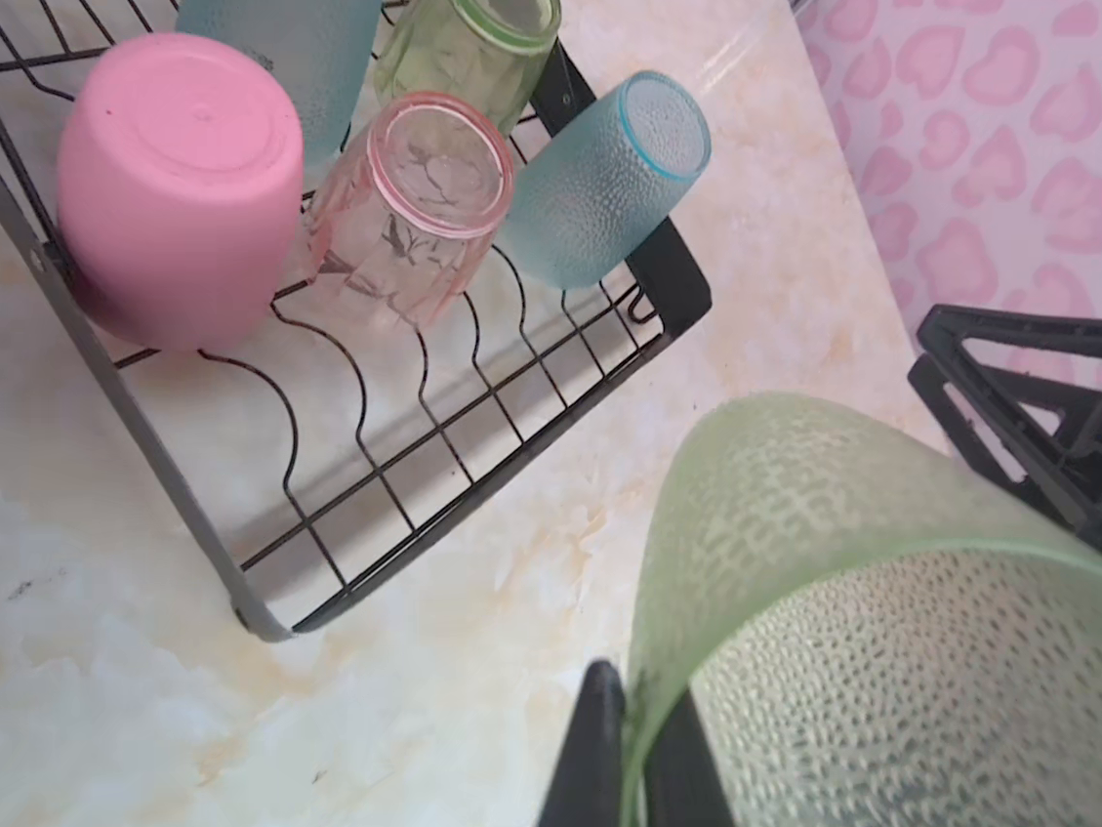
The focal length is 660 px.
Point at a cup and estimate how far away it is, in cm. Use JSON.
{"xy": [182, 137], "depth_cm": 20.1}
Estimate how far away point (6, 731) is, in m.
0.225
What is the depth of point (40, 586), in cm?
24.3
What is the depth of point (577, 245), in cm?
36.2
